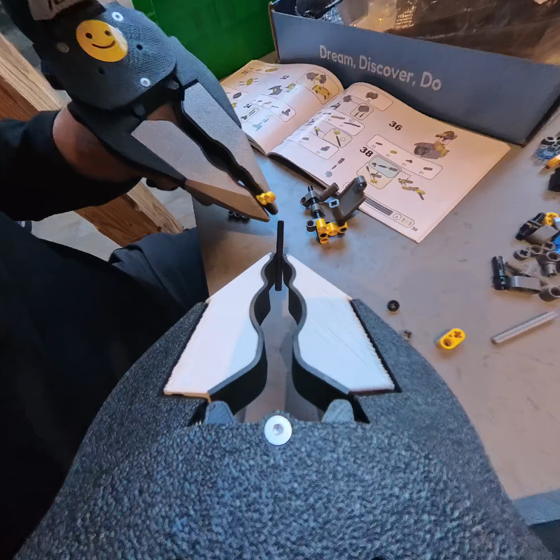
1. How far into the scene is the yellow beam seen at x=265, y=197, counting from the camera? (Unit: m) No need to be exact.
It's roughly 0.17 meters from the lens.
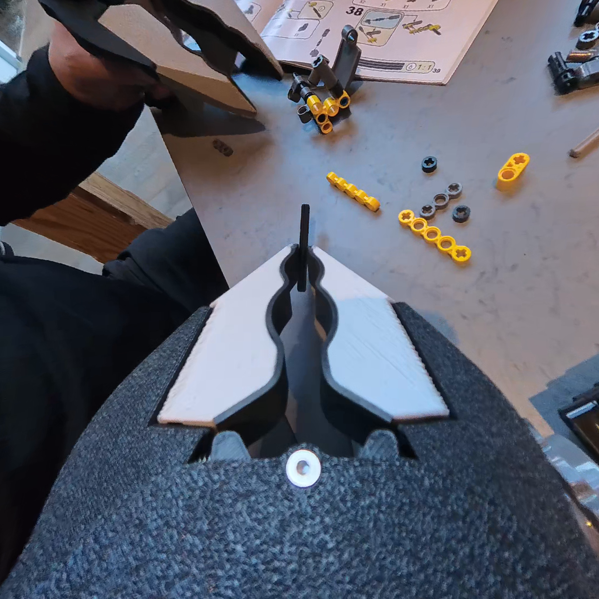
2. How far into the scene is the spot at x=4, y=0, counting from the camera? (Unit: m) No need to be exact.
It's roughly 4.09 meters from the lens.
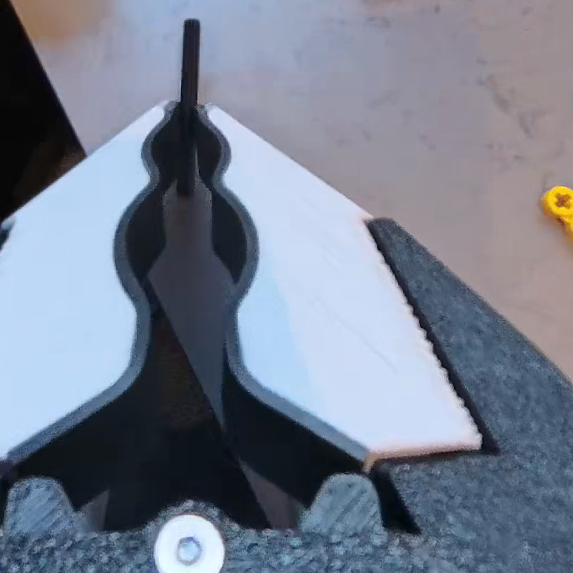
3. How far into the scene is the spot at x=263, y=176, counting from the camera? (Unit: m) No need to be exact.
It's roughly 0.11 meters from the lens.
